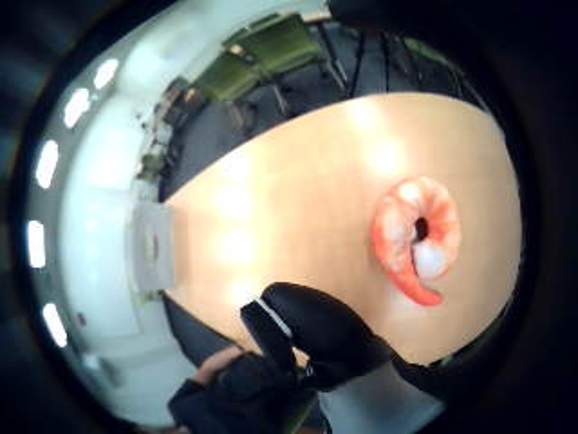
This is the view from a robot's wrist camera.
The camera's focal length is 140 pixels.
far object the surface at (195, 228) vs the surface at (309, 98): The surface at (309, 98).
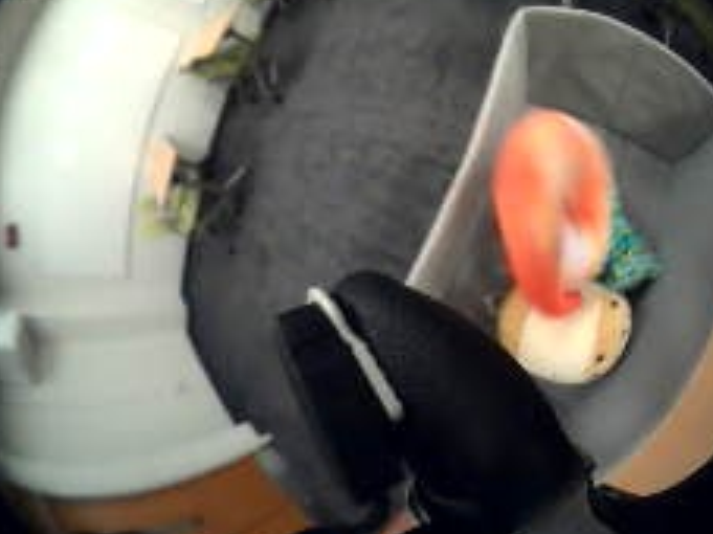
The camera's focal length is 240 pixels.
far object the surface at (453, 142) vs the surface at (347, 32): The surface at (347, 32).
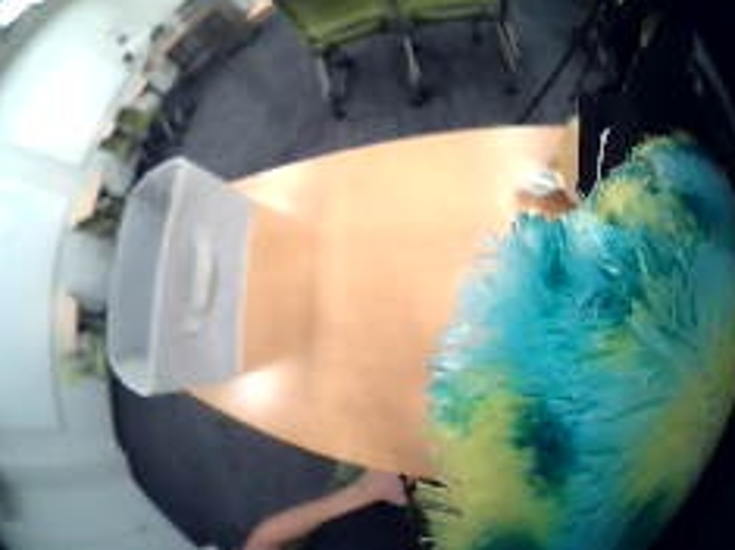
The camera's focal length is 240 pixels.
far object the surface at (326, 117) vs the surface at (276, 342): The surface at (326, 117).
